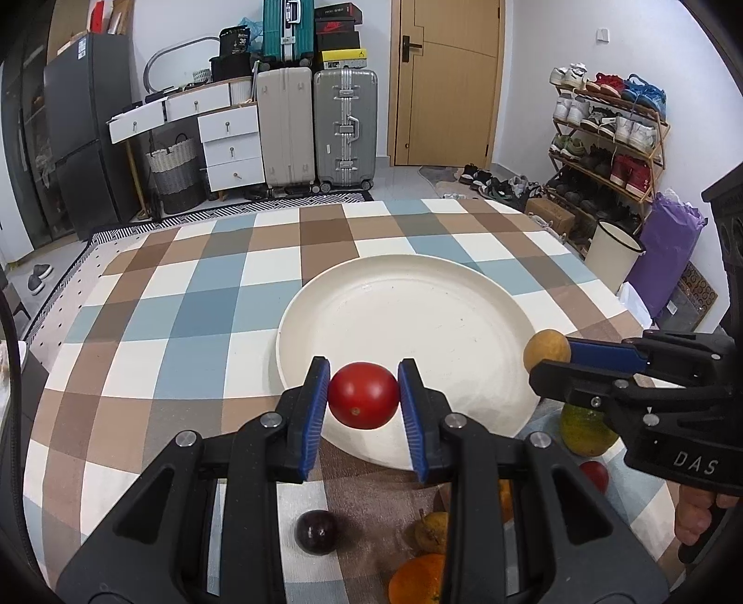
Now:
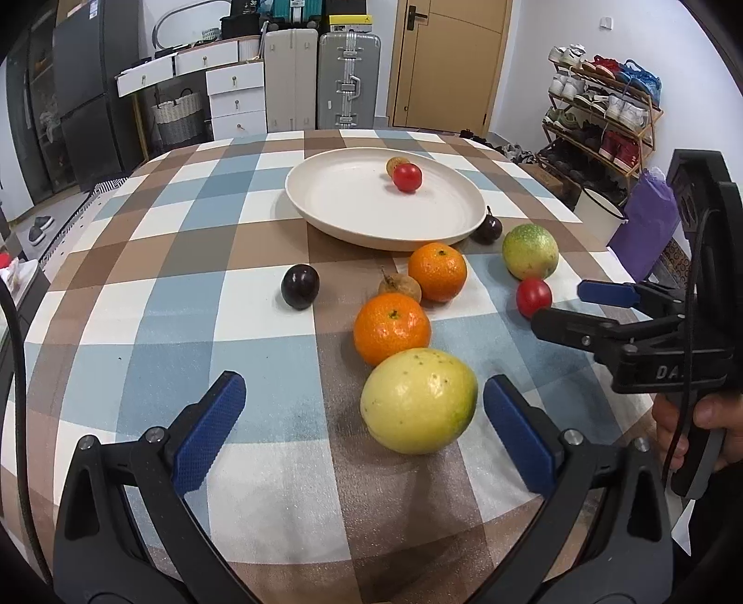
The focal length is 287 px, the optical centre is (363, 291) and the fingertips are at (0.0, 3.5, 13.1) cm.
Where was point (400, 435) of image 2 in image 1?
out of view
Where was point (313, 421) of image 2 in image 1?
out of view
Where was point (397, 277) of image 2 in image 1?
[438, 525]
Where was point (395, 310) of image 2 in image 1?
[438, 592]
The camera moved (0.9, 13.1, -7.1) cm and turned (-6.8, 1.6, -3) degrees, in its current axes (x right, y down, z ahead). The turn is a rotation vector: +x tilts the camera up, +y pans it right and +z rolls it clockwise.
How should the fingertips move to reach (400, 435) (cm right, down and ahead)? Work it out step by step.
Match in image 1: out of view, so can't triangulate
Depth by eye ≈ 11.6 cm
Right of the camera ≈ 1.7 cm
Down from the camera ≈ 6.4 cm
Offset = (right, down, depth) − fingertips = (1.7, 6.4, 11.6) − (0.0, 3.5, 13.1) = (1.7, 2.9, -1.5) cm
Would closing now pinch that exact spot? no
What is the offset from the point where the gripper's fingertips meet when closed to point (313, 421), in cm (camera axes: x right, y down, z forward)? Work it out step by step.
Match in image 1: out of view, so can't triangulate
Depth by eye ≈ 15.6 cm
Right of the camera ≈ -3.0 cm
Down from the camera ≈ 7.7 cm
Offset = (right, down, depth) − fingertips = (-3.0, 7.7, 15.6) − (0.0, 3.5, 13.1) = (-3.0, 4.2, 2.5) cm
Would closing now pinch that exact spot? no
